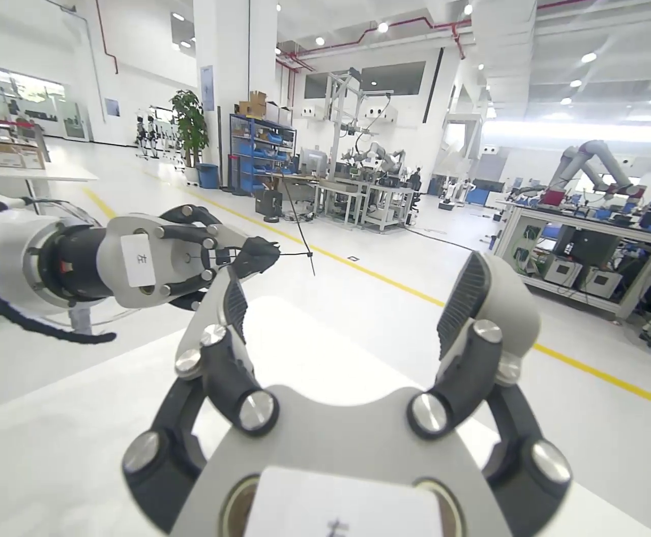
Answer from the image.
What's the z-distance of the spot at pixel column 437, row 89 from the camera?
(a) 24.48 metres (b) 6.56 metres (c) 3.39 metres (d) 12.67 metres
b
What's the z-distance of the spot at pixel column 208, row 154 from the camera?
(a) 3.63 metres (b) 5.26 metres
b
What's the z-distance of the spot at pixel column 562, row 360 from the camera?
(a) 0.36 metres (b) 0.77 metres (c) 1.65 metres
c
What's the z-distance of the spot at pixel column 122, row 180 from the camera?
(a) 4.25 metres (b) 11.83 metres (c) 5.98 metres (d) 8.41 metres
a
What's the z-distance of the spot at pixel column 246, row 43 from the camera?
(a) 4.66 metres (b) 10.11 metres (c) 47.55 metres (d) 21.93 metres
a
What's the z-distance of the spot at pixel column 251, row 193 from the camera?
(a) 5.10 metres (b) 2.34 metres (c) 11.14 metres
a
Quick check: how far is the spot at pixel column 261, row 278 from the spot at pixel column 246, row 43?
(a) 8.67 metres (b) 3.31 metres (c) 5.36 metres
c
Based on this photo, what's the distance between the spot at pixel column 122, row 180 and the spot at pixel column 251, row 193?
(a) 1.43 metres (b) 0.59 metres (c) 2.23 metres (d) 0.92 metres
c
